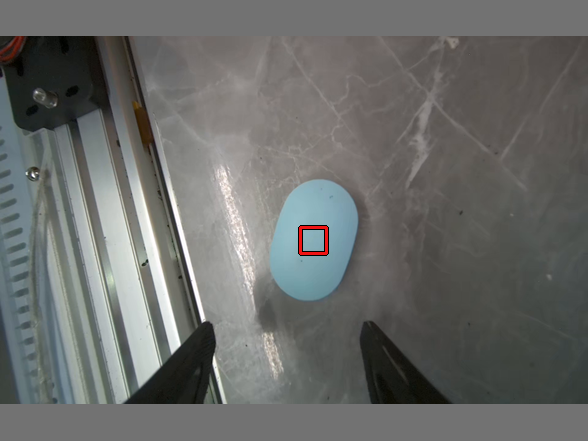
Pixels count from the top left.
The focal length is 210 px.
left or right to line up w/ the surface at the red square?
right
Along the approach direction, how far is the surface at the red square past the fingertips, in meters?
0.025
